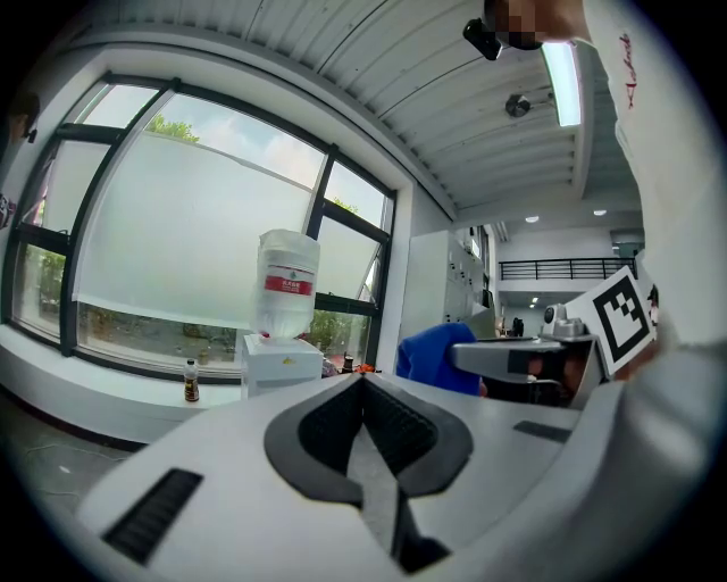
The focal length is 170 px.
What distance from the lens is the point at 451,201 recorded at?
7.784ft

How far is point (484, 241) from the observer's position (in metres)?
5.63

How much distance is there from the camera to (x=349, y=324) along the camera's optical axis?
1852 millimetres

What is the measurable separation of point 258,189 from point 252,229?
1.092ft

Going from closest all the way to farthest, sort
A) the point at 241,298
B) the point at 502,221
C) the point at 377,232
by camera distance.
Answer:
the point at 241,298 → the point at 377,232 → the point at 502,221

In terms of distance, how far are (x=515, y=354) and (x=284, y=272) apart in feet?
2.24

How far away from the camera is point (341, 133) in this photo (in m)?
1.27

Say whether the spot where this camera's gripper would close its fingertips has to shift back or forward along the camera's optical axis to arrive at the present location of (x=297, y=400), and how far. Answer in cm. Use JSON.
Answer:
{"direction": "back", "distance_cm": 4.0}

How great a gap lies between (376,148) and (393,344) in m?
1.97

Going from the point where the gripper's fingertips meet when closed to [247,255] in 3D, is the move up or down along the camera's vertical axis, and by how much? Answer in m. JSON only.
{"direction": "up", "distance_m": 0.301}

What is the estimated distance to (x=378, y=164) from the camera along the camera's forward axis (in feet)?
5.30

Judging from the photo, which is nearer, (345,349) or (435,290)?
(435,290)

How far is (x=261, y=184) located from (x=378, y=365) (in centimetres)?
196.6

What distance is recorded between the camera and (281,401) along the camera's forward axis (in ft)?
0.22

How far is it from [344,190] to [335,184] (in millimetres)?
117

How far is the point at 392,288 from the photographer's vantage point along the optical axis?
5.791 ft

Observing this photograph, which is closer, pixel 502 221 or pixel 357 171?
pixel 357 171

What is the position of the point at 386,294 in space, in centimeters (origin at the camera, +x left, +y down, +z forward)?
(-24.8, 5.3, 180.7)

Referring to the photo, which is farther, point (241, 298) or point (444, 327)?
point (241, 298)

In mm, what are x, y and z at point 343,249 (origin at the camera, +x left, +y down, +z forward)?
(193, -397, 1645)

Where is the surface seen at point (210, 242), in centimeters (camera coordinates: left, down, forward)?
(102.7, -31.9, 90.9)

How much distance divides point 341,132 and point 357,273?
1402 mm

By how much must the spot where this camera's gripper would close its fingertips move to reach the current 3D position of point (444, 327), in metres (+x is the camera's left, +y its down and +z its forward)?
(-0.074, -0.015, 0.053)

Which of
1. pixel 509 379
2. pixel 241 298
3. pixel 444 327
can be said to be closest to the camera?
pixel 509 379

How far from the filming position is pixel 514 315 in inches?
213.50

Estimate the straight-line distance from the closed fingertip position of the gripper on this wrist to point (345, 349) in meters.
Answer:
1.85

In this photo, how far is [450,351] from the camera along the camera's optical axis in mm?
154
